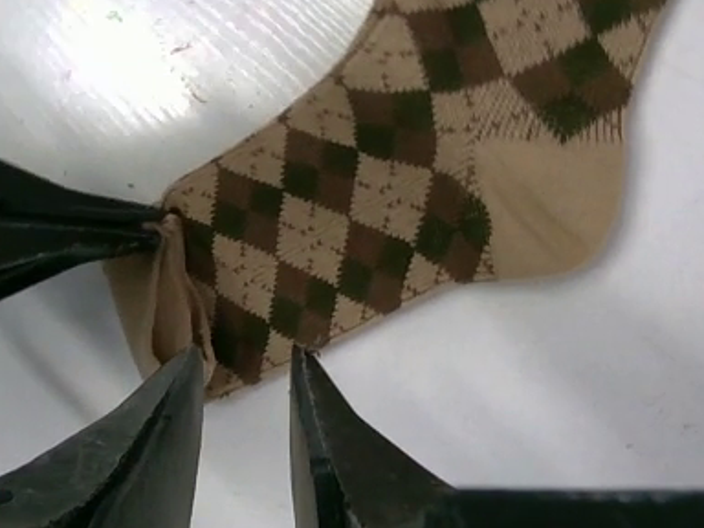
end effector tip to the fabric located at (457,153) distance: 119mm
